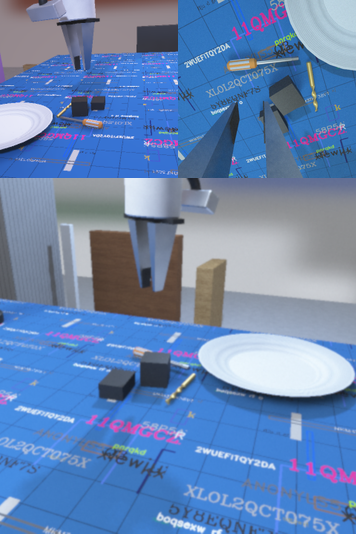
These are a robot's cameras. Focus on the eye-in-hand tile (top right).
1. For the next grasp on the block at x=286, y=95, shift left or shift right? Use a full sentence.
Relative to the end effector, the block at x=286, y=95 falls on the right.
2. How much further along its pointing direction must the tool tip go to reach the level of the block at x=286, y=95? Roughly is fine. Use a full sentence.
The forward offset of the block at x=286, y=95 from the gripper's fingertips along the approach axis is 78 millimetres.
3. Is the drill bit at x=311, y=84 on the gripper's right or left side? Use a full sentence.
To bring the tool in line with the drill bit at x=311, y=84, nudge it right.
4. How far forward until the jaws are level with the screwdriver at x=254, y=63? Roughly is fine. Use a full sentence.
Along where the gripper points, the separation between its tips and the screwdriver at x=254, y=63 is 103 millimetres.
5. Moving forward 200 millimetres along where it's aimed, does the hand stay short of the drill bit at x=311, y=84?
Nope.
